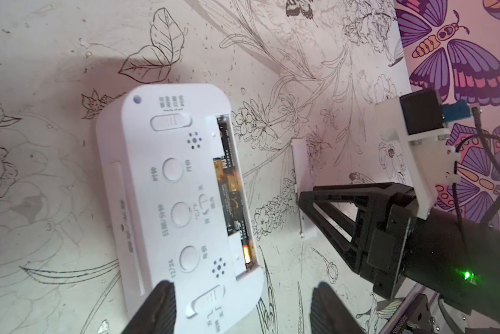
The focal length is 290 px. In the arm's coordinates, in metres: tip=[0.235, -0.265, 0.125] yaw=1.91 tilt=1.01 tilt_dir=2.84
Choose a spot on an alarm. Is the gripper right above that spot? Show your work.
Alarm: at (176, 202)
Going straight down, the gripper lands at: (143, 271)
Error right in the image ~ 0.012 m
Error up in the image ~ 0.033 m
Image right, in the arm's axes = (cos(yaw), sin(yaw)) = (cos(1.91), sin(1.91)) = (-0.333, 0.943)
Image up, in the arm's axes = (-sin(yaw), cos(yaw)) = (-0.943, -0.333)
Move = error right * image right + error up * image up = 0.012 * (-0.333, 0.943) + 0.033 * (-0.943, -0.333) = (-0.035, 0.000) m
Target = tip + move = (0.235, -0.265) + (-0.035, 0.000) = (0.200, -0.265) m
Distance to move = sqrt((-0.035)**2 + 0.000**2) = 0.035 m
Lined up (within 0.02 m)? 0.035 >= 0.02, so no
